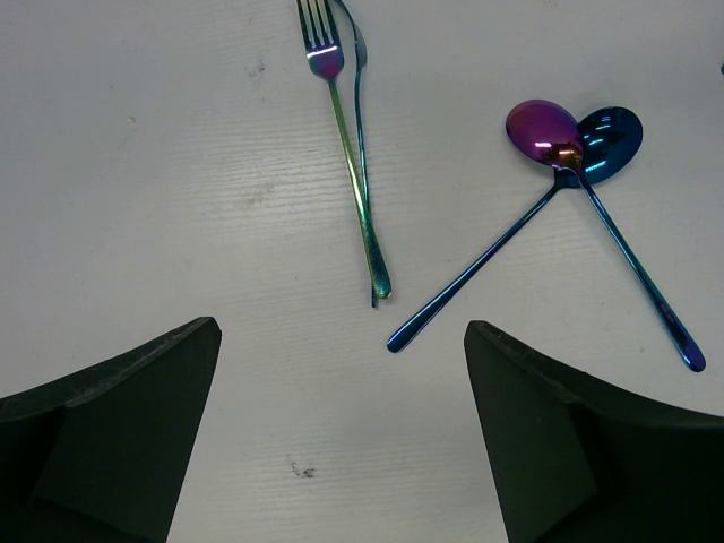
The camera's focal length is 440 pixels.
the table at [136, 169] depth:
302 millimetres
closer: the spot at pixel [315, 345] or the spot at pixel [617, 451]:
the spot at pixel [617, 451]
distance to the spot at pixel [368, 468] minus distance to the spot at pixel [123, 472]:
202 millimetres
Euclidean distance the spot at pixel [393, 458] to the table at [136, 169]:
262 millimetres
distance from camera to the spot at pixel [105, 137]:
303 millimetres
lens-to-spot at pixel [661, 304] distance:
282 millimetres
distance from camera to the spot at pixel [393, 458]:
293 millimetres
